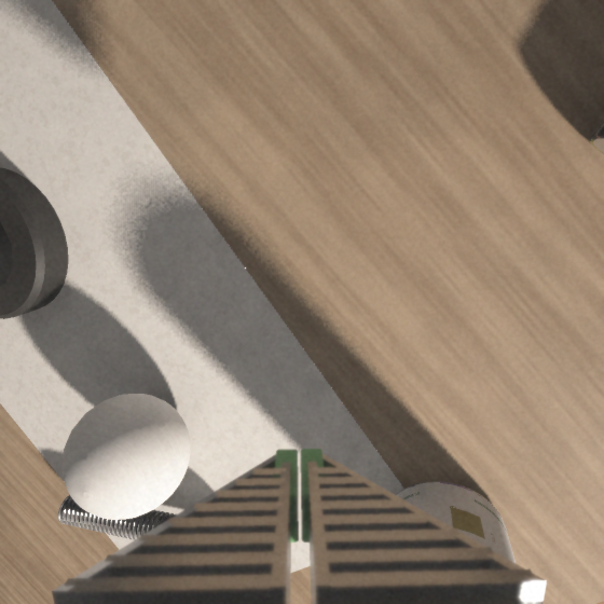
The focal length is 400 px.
### Guess how far the ball @ (126,456) is from the lens. Measure in millimeters.
approx. 200 millimeters

### Guess how far the point at (220,149) is from the lens. Measure in millimeters.
approx. 204 millimeters

### Guess how far the point at (508,451) is from the lens. Measure in millimeters.
approx. 210 millimeters

### Guess how far the point at (601,318) is from the lens. Measure in millimeters.
approx. 182 millimeters

### Guess how far the point at (438,186) is from the lens. Measure in millimeters.
approx. 184 millimeters

### Guess how far the point at (468,98) is from the lens. Measure in millimeters.
approx. 172 millimeters

